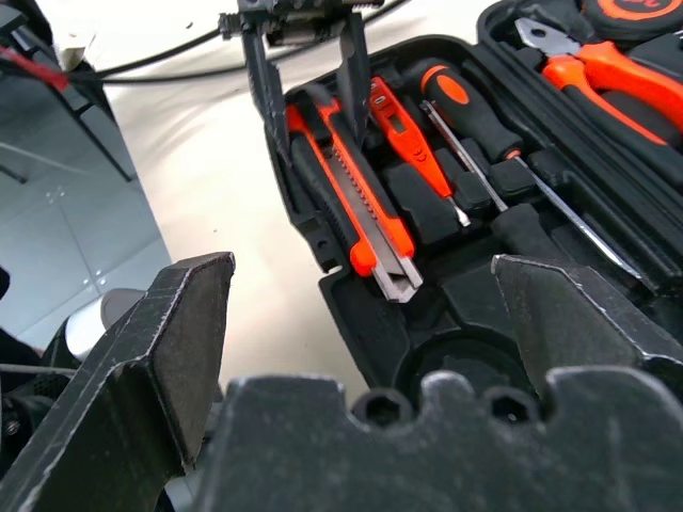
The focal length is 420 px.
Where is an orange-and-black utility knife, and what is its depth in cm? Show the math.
Location: (339, 180)
Opposite edges: (323, 212), (378, 182)
Span in pixels = √((378 - 323)² + (212 - 182)²) = 63 px
Actual span ≈ 3.0 cm
Depth = focal length · actual span / span in pixels = 420 · 3.0 / 63 = 20.0 cm
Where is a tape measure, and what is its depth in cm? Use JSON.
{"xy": [626, 21], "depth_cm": 23.6}
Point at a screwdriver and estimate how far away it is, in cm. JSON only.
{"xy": [461, 104], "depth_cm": 23.1}
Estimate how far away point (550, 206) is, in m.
0.201
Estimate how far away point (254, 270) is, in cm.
23.3
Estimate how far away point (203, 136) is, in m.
0.299
